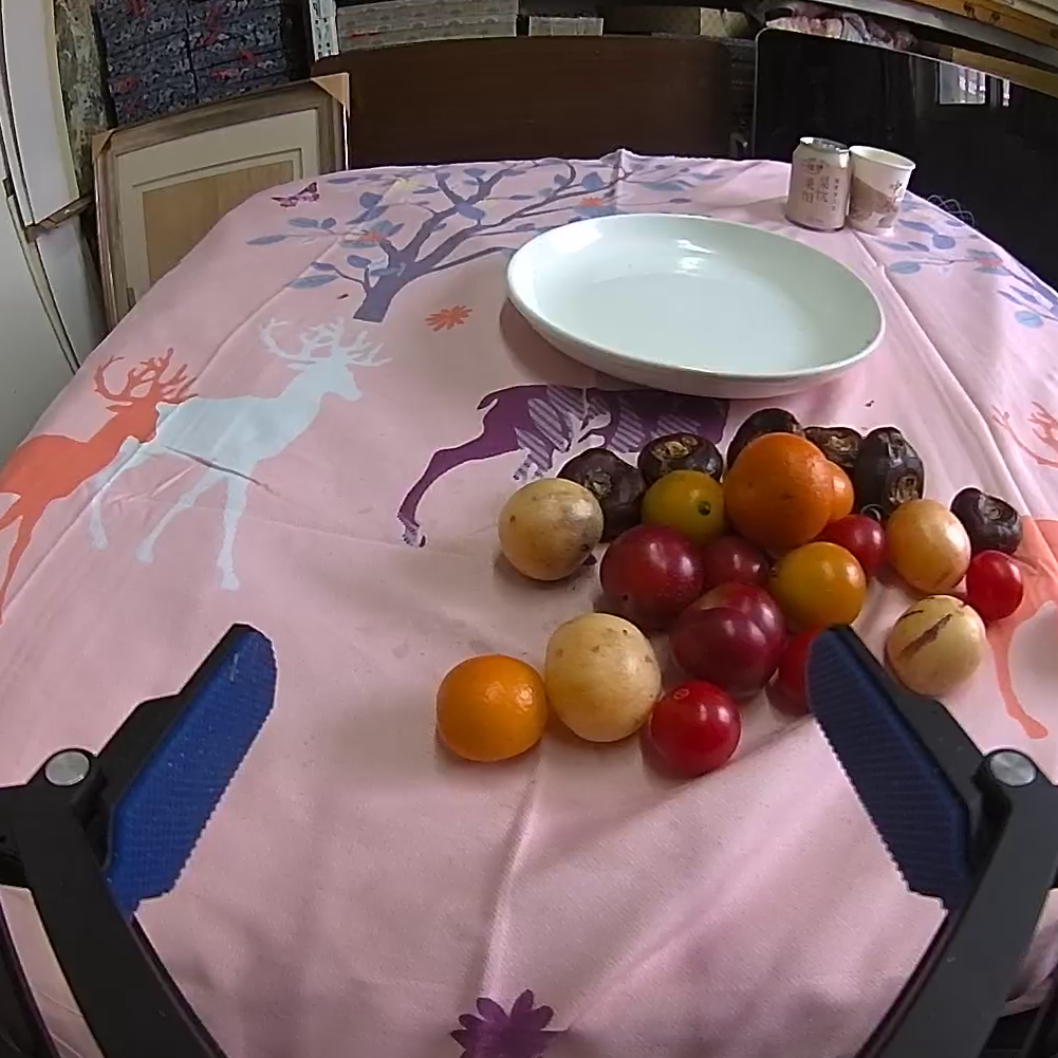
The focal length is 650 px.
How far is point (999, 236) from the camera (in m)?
1.238
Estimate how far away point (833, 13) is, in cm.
113.6
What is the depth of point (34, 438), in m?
0.331
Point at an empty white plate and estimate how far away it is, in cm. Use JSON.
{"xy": [550, 284], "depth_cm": 45.1}
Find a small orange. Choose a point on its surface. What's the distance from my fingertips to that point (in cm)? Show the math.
Where the fingertips would meet: pixel (538, 620), depth ≈ 13.1 cm
Small orange: pixel (492, 707), depth ≈ 18.9 cm
Forward = object depth - fingertip depth = 18.9 - 13.1 = 5.8 cm
Right of the fingertips ≈ -1.4 cm
Down from the fingertips ≈ 4.4 cm
Distance = sqrt(forward^2 + right^2 + down^2) = sqrt(5.8^2 + (-1.4)^2 + 4.4^2) = 7.4 cm
